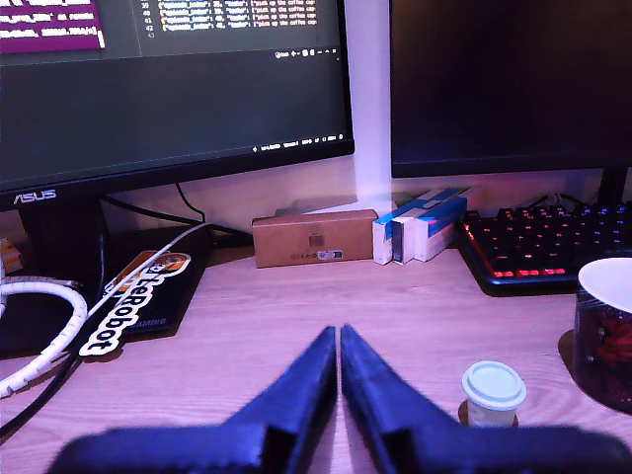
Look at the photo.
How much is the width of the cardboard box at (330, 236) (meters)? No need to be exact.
About 0.06 meters across.
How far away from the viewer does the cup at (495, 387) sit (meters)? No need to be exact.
Maybe 0.28 meters.
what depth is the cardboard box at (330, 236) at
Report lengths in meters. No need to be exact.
It's 0.52 meters away.
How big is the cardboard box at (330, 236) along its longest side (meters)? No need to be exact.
Approximately 0.14 meters.
